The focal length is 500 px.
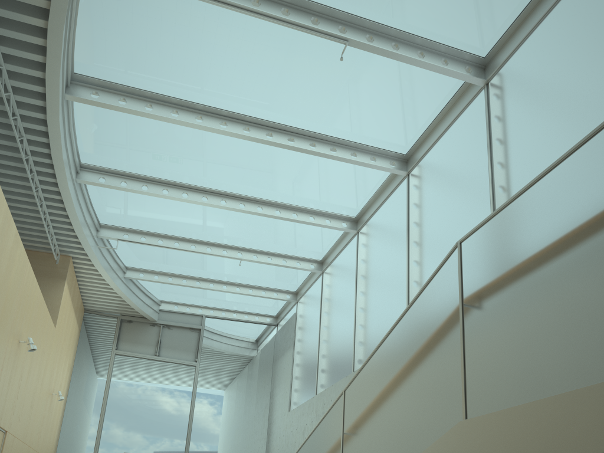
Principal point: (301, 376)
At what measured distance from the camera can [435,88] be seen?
5929mm

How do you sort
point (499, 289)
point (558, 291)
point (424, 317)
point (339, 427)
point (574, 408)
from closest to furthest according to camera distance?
point (574, 408) < point (558, 291) < point (499, 289) < point (424, 317) < point (339, 427)

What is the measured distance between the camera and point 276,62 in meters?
5.57

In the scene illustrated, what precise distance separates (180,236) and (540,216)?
8.14 metres

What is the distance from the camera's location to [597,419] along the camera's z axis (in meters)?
1.74

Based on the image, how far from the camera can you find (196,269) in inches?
423

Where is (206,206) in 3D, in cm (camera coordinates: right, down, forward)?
(-151, -270, 796)

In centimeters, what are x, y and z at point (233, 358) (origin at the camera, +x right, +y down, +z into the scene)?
(-174, -46, 1280)

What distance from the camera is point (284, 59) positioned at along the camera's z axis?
5539 mm

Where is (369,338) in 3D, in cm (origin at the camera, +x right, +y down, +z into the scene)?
(102, -57, 759)

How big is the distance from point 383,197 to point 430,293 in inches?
212

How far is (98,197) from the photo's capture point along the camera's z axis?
8148mm

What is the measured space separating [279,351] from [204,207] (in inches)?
193

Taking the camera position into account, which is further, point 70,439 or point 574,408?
point 70,439

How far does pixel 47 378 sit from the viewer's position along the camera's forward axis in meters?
8.72

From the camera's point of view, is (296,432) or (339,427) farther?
(296,432)

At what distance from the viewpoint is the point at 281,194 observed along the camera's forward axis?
8019 mm

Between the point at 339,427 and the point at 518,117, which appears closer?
the point at 339,427

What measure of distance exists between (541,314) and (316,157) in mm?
5867

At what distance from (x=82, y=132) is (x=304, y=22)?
3445 mm

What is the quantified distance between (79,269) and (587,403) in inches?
385

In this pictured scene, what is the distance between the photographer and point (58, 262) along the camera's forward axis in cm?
905

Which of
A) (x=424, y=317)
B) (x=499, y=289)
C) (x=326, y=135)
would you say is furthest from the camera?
(x=326, y=135)
